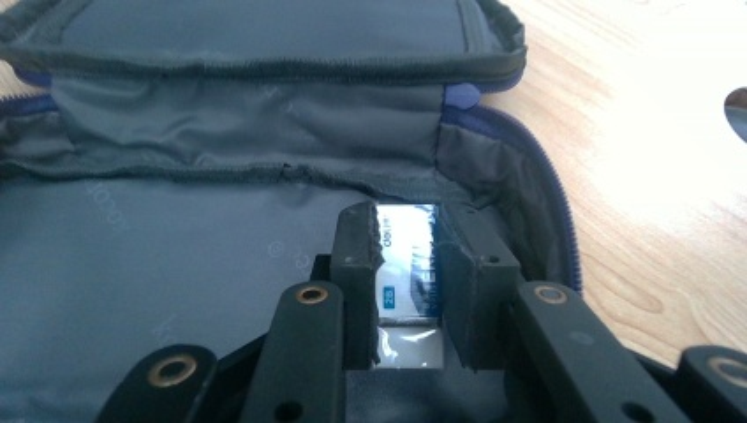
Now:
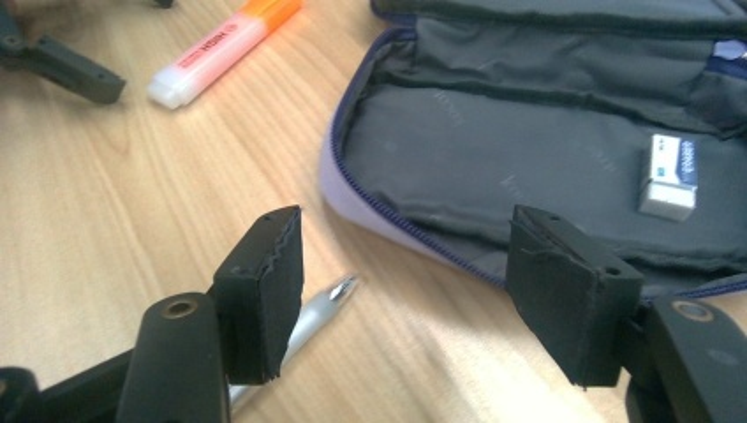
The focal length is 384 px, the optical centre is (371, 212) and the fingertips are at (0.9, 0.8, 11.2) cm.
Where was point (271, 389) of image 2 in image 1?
out of view
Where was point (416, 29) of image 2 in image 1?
[52, 94]
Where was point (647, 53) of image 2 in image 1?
[371, 105]
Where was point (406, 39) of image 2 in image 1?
[38, 111]
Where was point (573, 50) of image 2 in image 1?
[281, 105]
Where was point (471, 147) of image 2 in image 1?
[124, 274]
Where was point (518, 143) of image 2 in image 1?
[198, 257]
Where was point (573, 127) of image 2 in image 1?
[282, 217]
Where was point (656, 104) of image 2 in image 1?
[398, 168]
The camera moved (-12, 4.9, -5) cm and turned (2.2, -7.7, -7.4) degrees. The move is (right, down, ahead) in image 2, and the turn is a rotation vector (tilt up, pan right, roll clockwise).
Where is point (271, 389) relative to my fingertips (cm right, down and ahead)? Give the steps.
Same point in image 1: out of view, so can't triangulate
Depth by eye ≈ 14.8 cm
Right of the camera = (x - centre x) × depth / focal length = (271 - 371) × 14.8 / 384 = -3.9 cm
Down from the camera = (y - centre y) × depth / focal length = (389 - 212) × 14.8 / 384 = 6.8 cm
From the fingertips = (right, down, depth) - fingertips = (-3.9, 6.8, 14.8) - (0.9, 0.8, 11.2) = (-4.8, 6.0, 3.6) cm
Is that point where the fingertips would close? no
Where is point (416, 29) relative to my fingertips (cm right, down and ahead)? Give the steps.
Same point in image 1: (52, 94)
Lens distortion: small
Corrected for the turn = (52, 94) rotated by (-2.2, 7.7, 7.4) degrees = (148, 87)
Shift in x = 148 - 416 = -268 px
Pixels from centre = 148 - 371 = -223 px
Depth = (focal length × move right - pixels from centre × move ahead) / shift = (384 × (-12) - (-223) × (-5)) / (-268) = (-4608 - 1115) / (-268) = -5723 / (-268) = 21.4 cm
Right of the camera = (x - centre x) × depth / focal length = (416 - 371) × 21.4 / 384 = 2.5 cm
Down from the camera = (y - centre y) × depth / focal length = (29 - 212) × 21.4 / 384 = -10.2 cm
From the fingertips = (right, down, depth) - fingertips = (2.5, -10.2, 21.4) - (0.9, 0.8, 11.2) = (1.6, -11.0, 10.2) cm
Is that point where the fingertips would close? no
